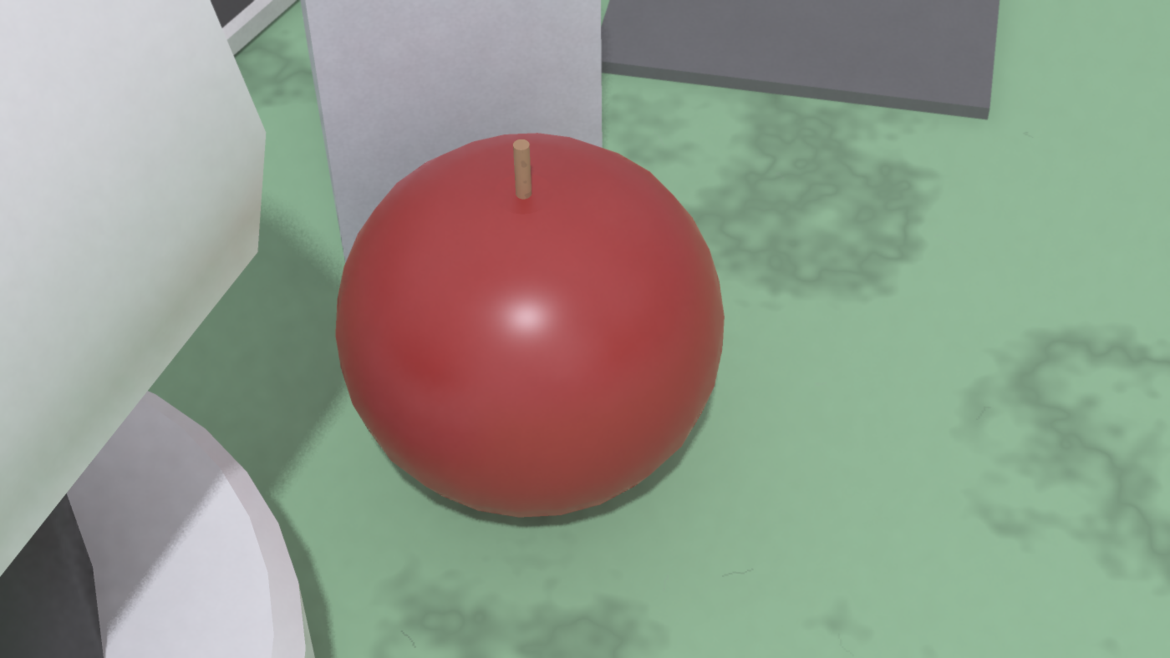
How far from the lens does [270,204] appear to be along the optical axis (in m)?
0.38

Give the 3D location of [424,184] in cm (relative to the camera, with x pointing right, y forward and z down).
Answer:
(-2.6, 29.7, -2.3)

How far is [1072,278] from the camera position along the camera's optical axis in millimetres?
359

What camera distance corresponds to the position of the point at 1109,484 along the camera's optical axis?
32.4 cm

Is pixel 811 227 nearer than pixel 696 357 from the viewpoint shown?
No

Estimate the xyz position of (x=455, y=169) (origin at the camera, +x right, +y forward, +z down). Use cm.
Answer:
(-2.1, 29.6, -2.6)

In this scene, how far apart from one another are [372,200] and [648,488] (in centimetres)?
7.6

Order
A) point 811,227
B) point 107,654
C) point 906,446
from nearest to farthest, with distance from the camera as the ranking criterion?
point 107,654, point 906,446, point 811,227

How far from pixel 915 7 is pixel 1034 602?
0.16 meters

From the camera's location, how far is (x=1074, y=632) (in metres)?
0.30

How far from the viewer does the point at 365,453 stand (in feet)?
1.09

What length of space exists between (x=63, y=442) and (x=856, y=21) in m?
0.25

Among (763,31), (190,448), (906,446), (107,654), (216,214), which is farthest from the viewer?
(763,31)

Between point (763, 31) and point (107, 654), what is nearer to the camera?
point (107, 654)

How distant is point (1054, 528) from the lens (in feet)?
1.04

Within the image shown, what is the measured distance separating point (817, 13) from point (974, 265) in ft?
0.26

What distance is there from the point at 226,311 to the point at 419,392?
0.08 m

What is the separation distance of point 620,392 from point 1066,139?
0.15 m

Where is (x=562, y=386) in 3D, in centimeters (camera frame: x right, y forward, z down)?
(-0.3, 28.1, 0.9)

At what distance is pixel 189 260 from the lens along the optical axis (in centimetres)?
22.0

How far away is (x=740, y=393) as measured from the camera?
1.115 ft

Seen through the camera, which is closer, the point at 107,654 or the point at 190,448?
the point at 107,654

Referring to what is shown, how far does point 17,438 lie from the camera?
0.639 ft
